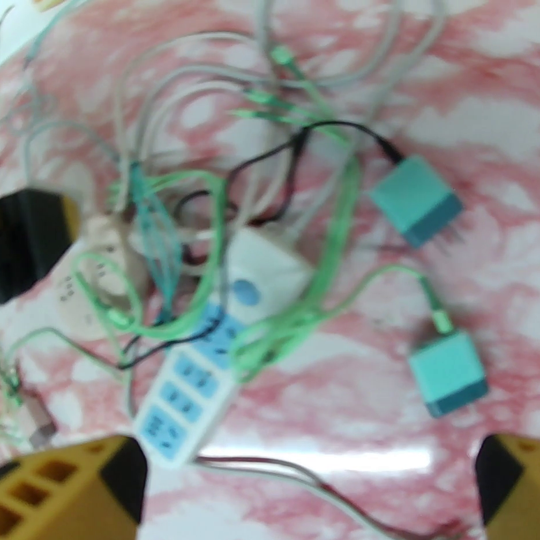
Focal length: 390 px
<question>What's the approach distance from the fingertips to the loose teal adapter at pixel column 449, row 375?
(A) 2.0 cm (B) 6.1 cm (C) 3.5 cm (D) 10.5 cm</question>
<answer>D</answer>
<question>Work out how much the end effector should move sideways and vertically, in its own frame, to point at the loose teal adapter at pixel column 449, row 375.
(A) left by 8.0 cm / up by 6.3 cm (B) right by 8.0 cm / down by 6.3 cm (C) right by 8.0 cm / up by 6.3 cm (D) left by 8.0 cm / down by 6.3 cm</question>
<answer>B</answer>
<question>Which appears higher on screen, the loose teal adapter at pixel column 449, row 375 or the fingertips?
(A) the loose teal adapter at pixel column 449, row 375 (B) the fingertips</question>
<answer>A</answer>
